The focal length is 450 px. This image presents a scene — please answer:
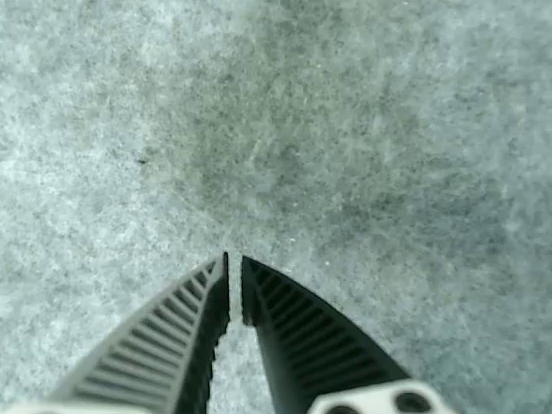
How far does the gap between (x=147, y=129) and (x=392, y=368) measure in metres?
0.089

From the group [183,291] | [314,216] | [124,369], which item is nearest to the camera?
[124,369]

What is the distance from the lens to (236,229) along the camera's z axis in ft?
0.427

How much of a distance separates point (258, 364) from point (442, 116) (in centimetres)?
8.8

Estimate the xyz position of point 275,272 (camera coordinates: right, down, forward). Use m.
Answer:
(0.000, 0.016, 0.114)

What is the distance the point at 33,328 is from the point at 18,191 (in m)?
0.045

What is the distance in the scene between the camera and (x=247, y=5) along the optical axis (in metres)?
0.117

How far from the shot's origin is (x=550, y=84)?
0.111 metres

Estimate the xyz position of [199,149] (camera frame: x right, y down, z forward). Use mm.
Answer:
(-21, -16, 127)

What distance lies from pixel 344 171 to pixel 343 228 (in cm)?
1.6

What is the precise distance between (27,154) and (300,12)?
9.0 centimetres

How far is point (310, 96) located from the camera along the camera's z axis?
0.392 ft

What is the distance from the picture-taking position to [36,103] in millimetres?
131

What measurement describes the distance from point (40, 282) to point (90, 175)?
0.040 m

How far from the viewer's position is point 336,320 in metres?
0.095

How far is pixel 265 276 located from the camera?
11.3cm

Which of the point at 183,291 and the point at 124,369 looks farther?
the point at 183,291

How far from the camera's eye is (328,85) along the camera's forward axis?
0.118 meters

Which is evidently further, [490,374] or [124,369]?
[490,374]

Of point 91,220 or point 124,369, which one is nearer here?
point 124,369

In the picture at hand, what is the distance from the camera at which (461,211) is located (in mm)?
120

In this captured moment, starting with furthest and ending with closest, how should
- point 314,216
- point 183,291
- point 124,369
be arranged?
point 314,216
point 183,291
point 124,369

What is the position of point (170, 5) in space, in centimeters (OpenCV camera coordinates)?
(-2.8, -5.4, 12.0)
